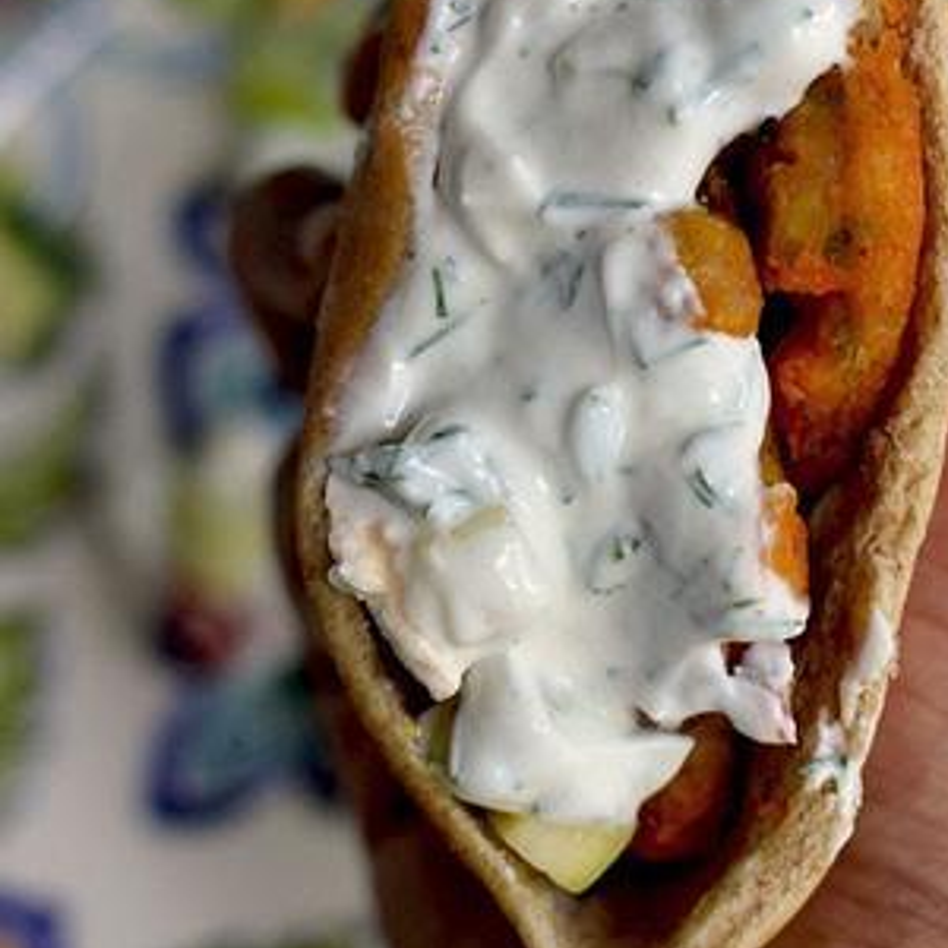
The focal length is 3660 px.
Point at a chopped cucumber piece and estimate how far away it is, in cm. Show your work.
Position in the image: (564, 848)
Edges: (491, 823), (620, 854)
Size in the image = sqrt((620 - 491)**2 + (854 - 823)**2) = 133 px
Actual size ~ 1.3 cm
Depth = focal length * actual size / size in the image = 3660 * 1.3 / 133 = 35.8 cm
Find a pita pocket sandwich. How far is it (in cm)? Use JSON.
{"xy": [655, 276], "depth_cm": 34.2}
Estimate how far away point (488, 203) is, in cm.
34.6
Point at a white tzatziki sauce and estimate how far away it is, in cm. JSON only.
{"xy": [576, 285], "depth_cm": 34.4}
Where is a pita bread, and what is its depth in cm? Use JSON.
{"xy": [880, 516], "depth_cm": 34.7}
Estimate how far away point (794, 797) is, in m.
0.347
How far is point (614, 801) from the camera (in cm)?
35.1
